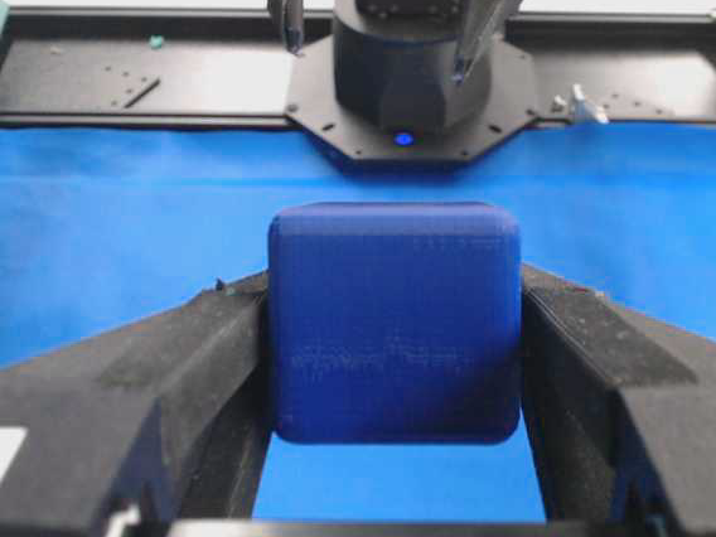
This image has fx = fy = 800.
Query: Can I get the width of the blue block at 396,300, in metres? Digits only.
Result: 0.042
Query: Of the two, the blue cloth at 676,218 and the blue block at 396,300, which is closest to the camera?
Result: blue block
